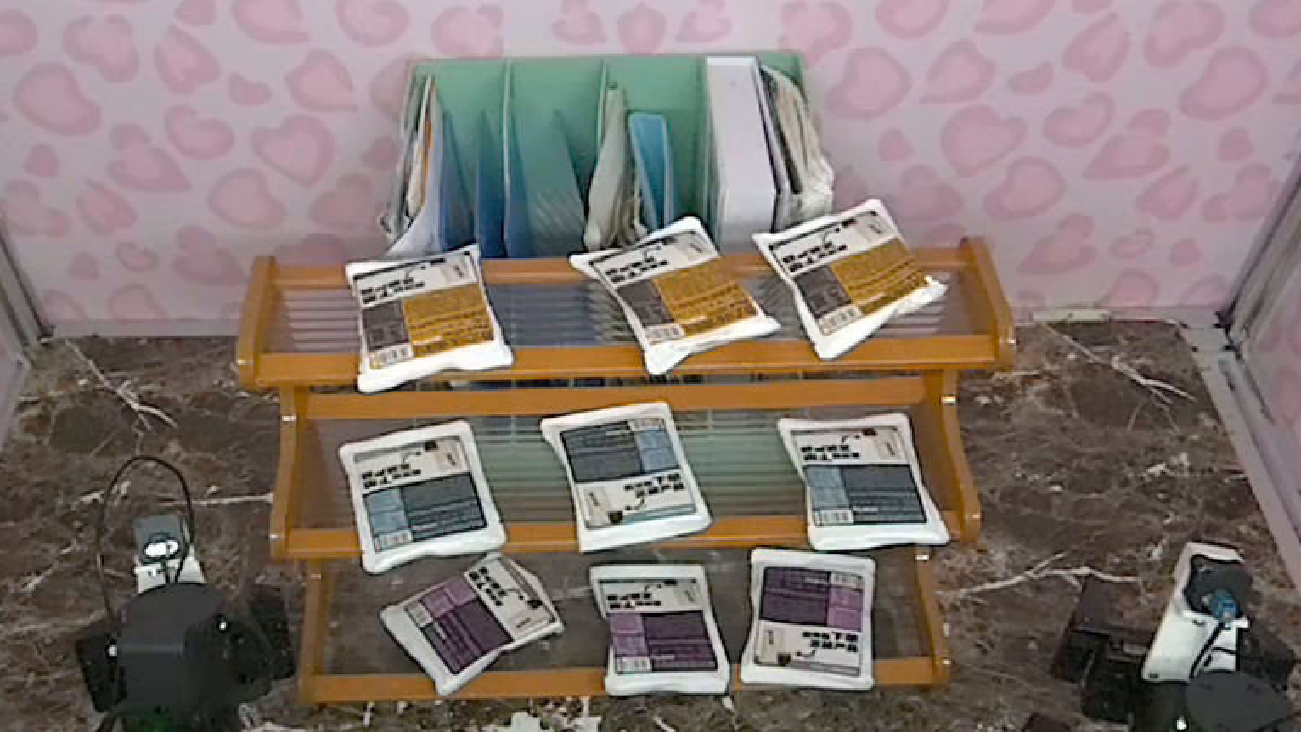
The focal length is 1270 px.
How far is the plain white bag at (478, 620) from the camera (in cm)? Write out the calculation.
Edge pixels: (415, 656), (542, 584)
True size ≈ 11.4 cm
Size in pixels = √((542 - 415)² + (656 - 584)²) = 146 px
Depth = focal length · true size / size in pixels = 1270 · 11.4 / 146 = 99.2 cm
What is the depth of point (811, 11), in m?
1.04
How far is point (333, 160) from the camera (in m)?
1.14
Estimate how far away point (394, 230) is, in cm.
95.2
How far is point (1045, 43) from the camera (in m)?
1.05
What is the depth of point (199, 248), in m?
1.21
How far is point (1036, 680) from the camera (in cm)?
99.3
